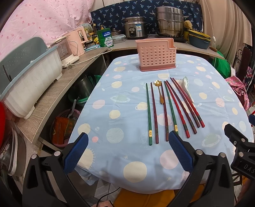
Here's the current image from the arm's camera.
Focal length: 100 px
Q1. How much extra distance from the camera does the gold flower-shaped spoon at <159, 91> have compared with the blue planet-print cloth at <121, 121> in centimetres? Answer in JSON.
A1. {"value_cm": 6}

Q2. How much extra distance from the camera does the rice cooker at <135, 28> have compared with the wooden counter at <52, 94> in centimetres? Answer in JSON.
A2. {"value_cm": 42}

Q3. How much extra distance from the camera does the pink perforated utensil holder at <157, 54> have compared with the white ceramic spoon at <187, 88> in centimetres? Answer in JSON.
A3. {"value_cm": 7}

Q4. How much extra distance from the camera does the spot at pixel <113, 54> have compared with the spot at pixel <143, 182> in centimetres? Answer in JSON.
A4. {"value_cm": 65}

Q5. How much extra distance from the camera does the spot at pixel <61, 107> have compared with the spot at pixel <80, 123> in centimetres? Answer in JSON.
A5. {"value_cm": 34}

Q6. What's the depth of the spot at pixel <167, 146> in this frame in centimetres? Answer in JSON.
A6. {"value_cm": 20}

